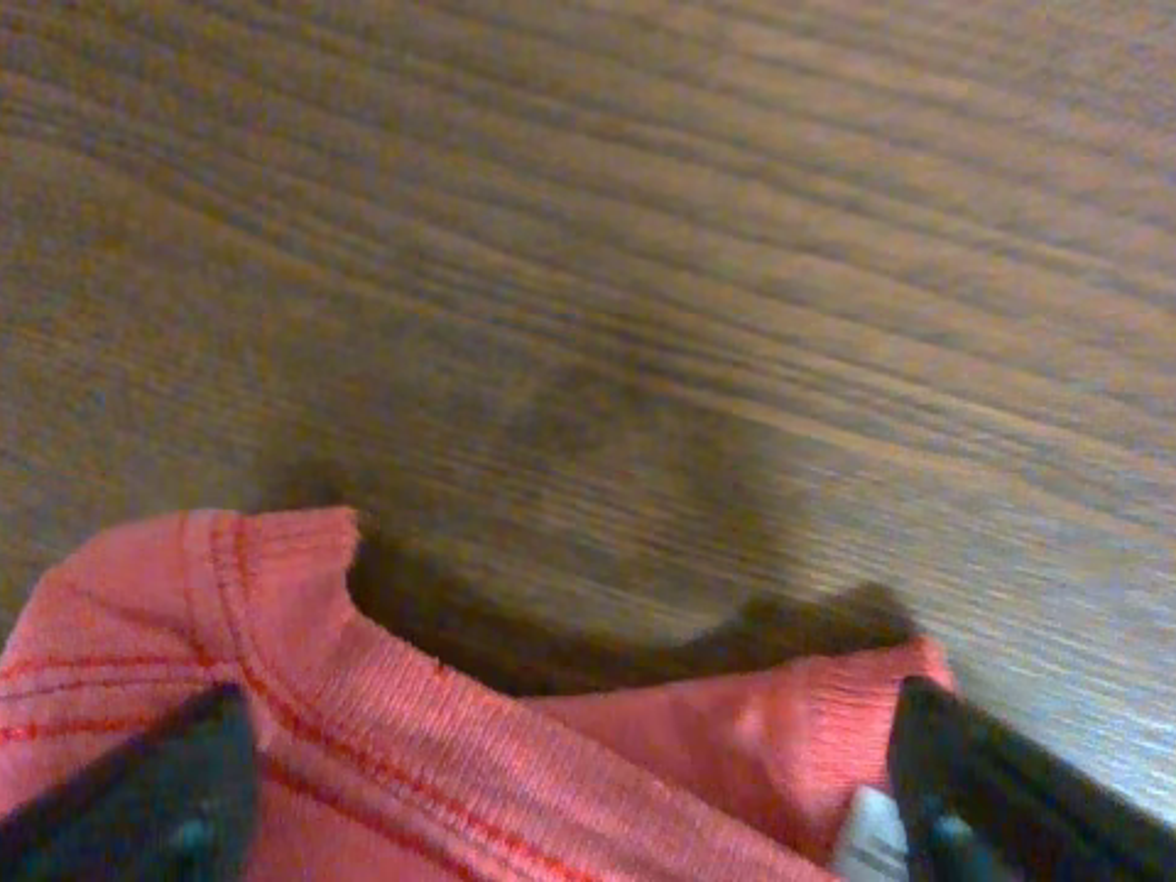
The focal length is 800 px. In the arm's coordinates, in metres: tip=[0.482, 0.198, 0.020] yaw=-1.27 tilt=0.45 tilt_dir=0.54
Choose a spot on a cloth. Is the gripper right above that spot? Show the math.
Cloth: at (437, 780)
Spot straight below the gripper: (585, 675)
Gap right in the picture ≈ -0.016 m
Gap up in the picture ≈ -0.009 m
Picture right, in the arm's axes = (cos(yaw), sin(yaw)) = (cos(-1.27), sin(-1.27)) = (0.296, -0.955)
Picture up, in the arm's axes = (-sin(yaw), cos(yaw)) = (0.955, 0.296)
Move = gap right × picture right + gap up × picture up = -0.016 × (0.296, -0.955) + (-0.009) × (0.955, 0.296) = (-0.013, 0.013) m
Target = tip + move = (0.482, 0.198) + (-0.013, 0.013) = (0.469, 0.211) m
Distance to move = √((-0.013)² + 0.013²) = 0.018 m
Lined up (within 0.02 m)? 0.018 < 0.02, so yes
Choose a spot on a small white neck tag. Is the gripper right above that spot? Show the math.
Small white neck tag: at (873, 841)
Spot straight below the gripper: (585, 675)
Gap right in the picture ≈ 0.039 m
Gap up in the picture ≈ -0.017 m
Picture right, in the arm's axes = (cos(yaw), sin(yaw)) = (cos(-1.27), sin(-1.27)) = (0.296, -0.955)
Picture up, in the arm's axes = (-sin(yaw), cos(yaw)) = (0.955, 0.296)
Move = gap right × picture right + gap up × picture up = 0.039 × (0.296, -0.955) + (-0.017) × (0.955, 0.296) = (-0.005, -0.042) m
Target = tip + move = (0.482, 0.198) + (-0.005, -0.042) = (0.477, 0.156) m
Distance to move = √((-0.005)² + (-0.042)²) = 0.042 m
Lined up (within 0.02 m)? 0.042 ≥ 0.02, so no
